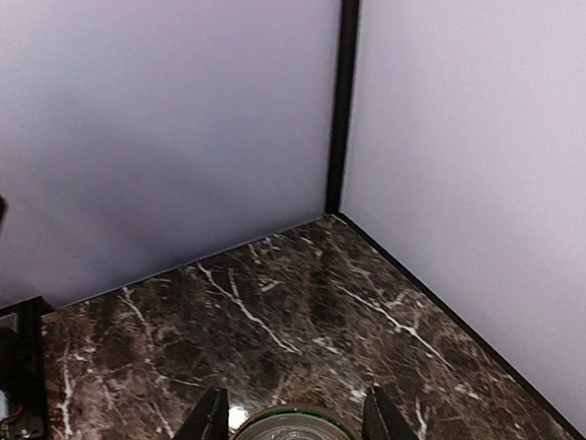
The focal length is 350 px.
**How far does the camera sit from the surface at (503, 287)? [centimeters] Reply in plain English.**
I'd estimate 50.5 cm.

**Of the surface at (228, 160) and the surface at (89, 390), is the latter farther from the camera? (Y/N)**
N

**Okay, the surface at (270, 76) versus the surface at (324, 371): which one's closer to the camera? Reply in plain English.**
I'd say the surface at (324, 371).

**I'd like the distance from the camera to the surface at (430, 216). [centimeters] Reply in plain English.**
Around 62.0 cm.

